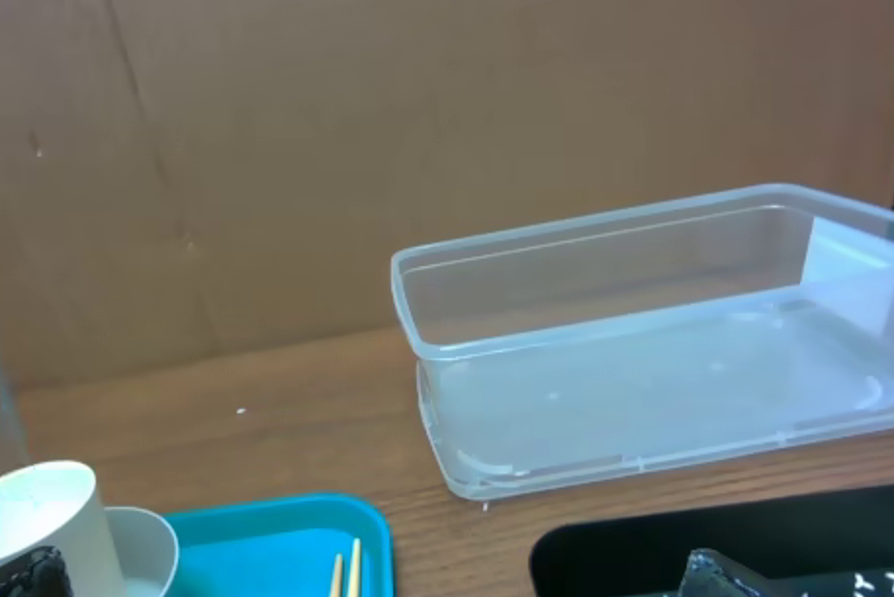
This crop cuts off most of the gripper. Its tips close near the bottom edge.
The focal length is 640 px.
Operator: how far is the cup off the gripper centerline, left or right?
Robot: left: 156 millimeters
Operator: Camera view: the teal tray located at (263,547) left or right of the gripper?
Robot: left
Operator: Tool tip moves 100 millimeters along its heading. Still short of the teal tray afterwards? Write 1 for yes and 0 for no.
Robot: 1
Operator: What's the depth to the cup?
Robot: 292 millimeters
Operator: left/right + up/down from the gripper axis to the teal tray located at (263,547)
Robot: left: 65 millimeters and down: 189 millimeters
